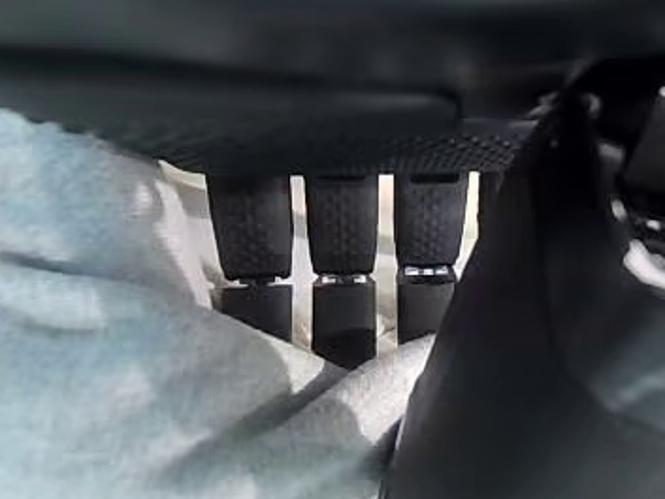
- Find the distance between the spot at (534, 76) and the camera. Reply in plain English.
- Relative to the camera, the spot at (534, 76) sits at a depth of 6.2 cm.
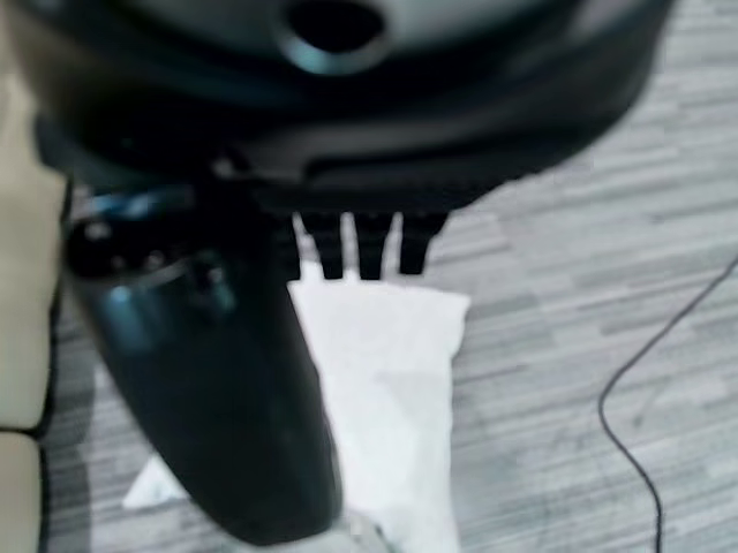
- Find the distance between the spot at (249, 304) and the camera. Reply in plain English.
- Relative to the camera, the spot at (249, 304) sits at a depth of 7.2 cm.
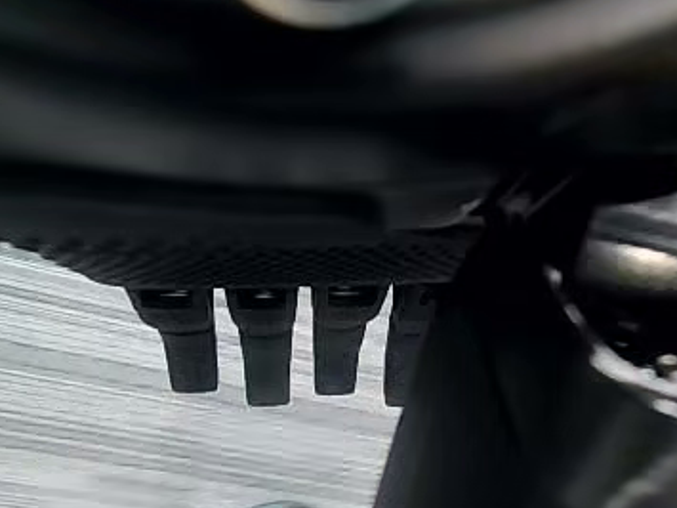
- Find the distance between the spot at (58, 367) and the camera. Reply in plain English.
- Relative to the camera, the spot at (58, 367) sits at a depth of 53.4 cm.
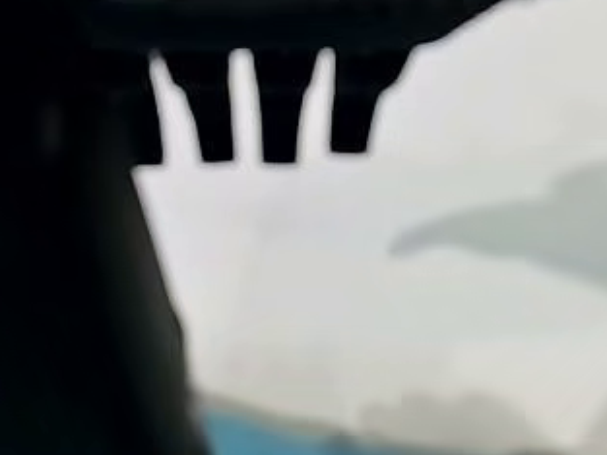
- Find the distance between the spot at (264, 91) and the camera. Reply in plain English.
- Relative to the camera, the spot at (264, 91) sits at a depth of 12.2 cm.
